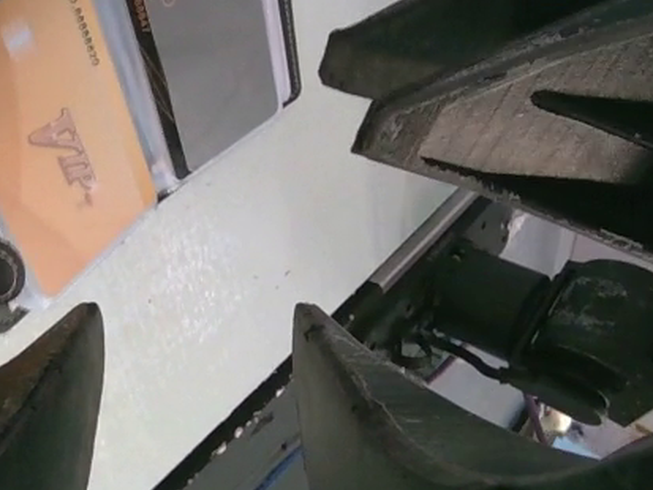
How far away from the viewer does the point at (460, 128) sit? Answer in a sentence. Measured from the camera, the point at (460, 128) is 15.3 cm away.
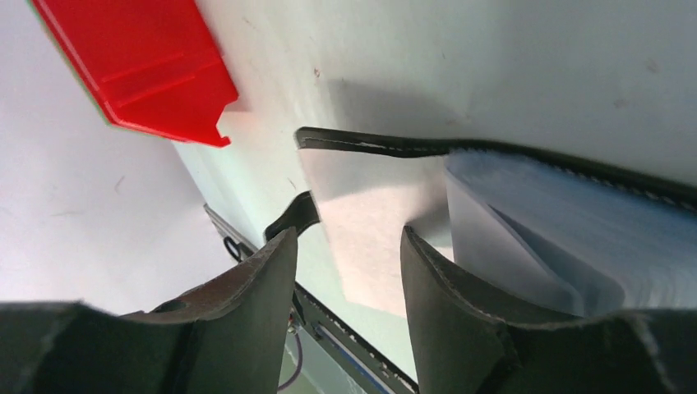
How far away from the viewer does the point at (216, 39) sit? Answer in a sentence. Measured from the camera, the point at (216, 39) is 23.5 cm away.
